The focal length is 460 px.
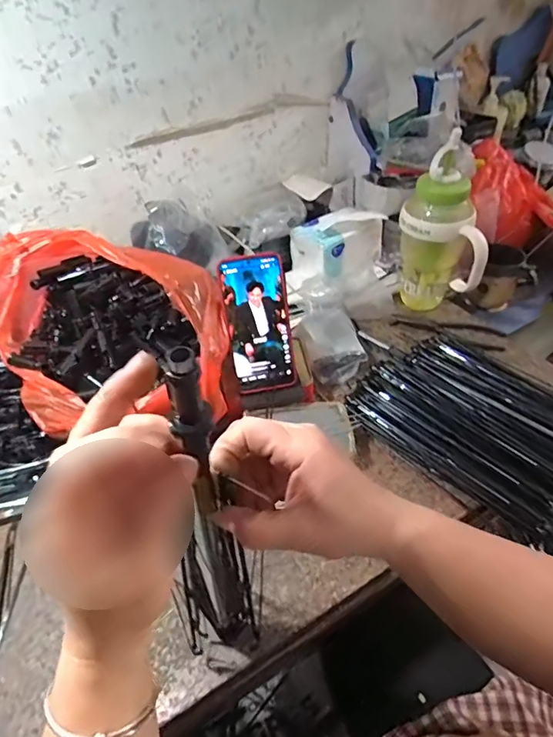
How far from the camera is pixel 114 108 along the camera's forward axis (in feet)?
2.267

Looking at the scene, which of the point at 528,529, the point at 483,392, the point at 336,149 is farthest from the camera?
the point at 336,149

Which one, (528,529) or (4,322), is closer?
(528,529)

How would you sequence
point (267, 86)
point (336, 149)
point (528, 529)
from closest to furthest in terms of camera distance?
1. point (528, 529)
2. point (267, 86)
3. point (336, 149)

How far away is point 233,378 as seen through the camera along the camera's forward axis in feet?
1.881

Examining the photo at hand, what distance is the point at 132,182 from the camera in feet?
2.520

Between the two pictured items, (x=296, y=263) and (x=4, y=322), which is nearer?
(x=4, y=322)

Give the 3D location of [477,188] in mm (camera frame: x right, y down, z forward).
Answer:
(394, -355, 898)

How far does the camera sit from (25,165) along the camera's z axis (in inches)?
26.50

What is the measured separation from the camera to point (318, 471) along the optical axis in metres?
0.244

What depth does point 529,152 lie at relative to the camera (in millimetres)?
1018

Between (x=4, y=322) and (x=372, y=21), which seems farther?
(x=372, y=21)

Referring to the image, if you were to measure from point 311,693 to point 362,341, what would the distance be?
0.836m

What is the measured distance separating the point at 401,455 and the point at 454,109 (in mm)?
723

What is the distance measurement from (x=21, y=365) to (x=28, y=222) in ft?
1.030

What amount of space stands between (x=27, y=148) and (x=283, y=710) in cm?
120.2

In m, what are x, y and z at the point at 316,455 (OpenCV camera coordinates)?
(0.022, 0.047, 0.246)

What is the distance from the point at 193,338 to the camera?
55.0 centimetres

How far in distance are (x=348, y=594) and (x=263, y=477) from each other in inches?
9.66

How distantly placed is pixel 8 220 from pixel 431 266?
0.672 m

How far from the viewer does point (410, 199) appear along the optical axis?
68.2cm

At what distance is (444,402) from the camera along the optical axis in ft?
1.939

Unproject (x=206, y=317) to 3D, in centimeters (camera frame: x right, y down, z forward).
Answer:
(-8.4, -6.2, 55.1)
